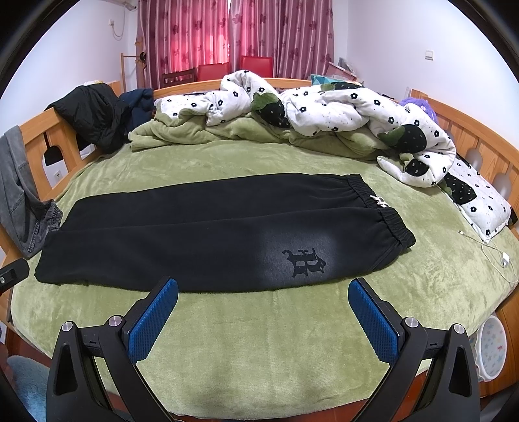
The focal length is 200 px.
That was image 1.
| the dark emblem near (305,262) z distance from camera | 333 mm. |
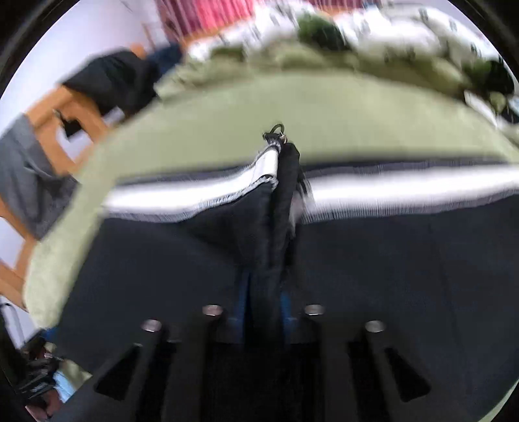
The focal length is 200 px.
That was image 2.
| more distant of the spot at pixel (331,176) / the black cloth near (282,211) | The spot at pixel (331,176). |
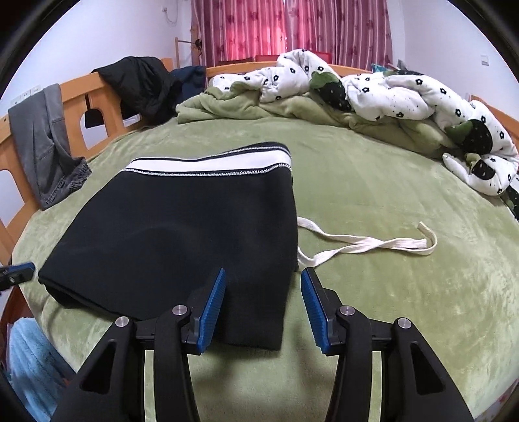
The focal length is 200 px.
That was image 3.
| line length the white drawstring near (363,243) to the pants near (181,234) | 209 mm. |
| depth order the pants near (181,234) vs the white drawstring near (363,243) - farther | The white drawstring. |
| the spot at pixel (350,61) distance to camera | 1556 mm. |
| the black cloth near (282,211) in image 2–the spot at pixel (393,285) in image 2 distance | 92 mm. |
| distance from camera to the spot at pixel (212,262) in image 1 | 322 mm. |
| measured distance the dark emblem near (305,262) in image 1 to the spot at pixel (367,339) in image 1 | 170 mm. |
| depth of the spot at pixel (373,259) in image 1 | 331 mm. |
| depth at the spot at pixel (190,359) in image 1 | 218 mm. |
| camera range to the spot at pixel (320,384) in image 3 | 120 mm. |
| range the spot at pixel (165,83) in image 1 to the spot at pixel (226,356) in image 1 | 2636 mm. |
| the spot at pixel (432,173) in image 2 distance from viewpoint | 143 mm. |
